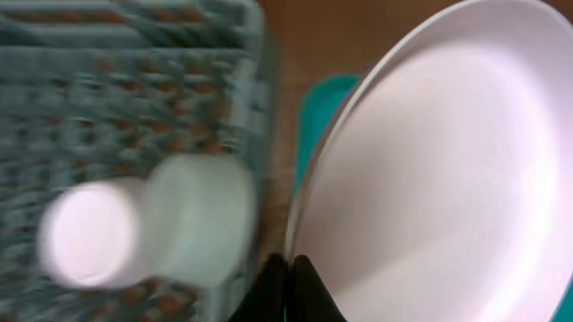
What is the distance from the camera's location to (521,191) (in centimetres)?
15.9

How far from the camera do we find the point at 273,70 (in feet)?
1.178

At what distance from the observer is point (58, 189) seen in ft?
1.230

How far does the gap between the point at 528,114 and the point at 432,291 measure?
3.99 inches

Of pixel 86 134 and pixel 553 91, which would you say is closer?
pixel 553 91

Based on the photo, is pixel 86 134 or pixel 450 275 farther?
pixel 86 134

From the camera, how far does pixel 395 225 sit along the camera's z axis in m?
0.136

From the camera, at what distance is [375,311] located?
0.434 ft

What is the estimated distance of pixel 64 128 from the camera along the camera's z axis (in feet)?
1.278

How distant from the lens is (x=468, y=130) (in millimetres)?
142

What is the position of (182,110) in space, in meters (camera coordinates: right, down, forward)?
(-0.127, -0.062, 0.370)

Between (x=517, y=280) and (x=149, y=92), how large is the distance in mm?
399

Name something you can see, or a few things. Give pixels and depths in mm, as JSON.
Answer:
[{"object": "pale grey-green bowl", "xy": [199, 218], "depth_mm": 211}, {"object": "plate", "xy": [437, 170], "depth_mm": 140}]

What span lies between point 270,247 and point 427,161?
23.8 cm

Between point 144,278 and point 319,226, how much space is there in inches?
12.07

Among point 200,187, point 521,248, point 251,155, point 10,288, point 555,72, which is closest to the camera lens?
point 555,72

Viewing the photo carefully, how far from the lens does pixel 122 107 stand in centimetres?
38.4

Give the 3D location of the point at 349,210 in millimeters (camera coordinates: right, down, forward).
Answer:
(26, 20, 122)
